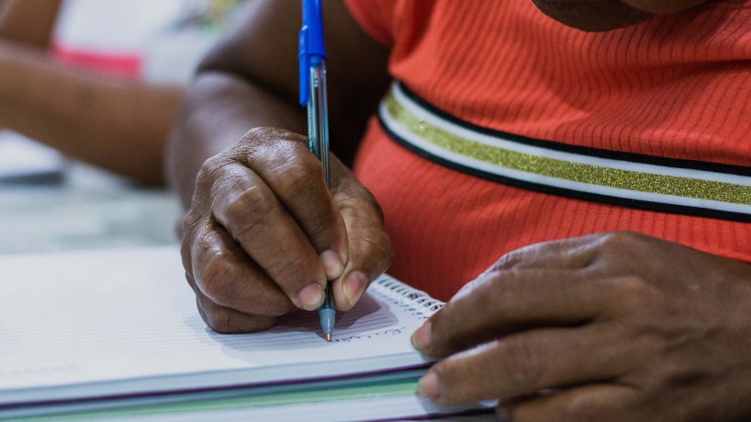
Question: With the spot at pixel (263, 323) as zero, what's the depth of the spot at pixel (409, 207)? In cm, please. Leave out the unit.
Answer: 11.4

Question: Estimate the distance between the camera and the transparent pen barrel. In cm, please. Leave out the unit.
Answer: 60.5

Question: Report the depth value at the spot at pixel (540, 37). In cm, please. Leave out the unit.
Answer: 65.2

Question: depth from camera for the spot at pixel (278, 167)
In cm, please. Leave out the unit.
Answer: 56.5

Question: Estimate, in the real 3D scene, the distance from the spot at pixel (409, 207) to the transparent pen barrel seen at (319, 116). In cm, please. Leave out the unit.
Answer: 10.2

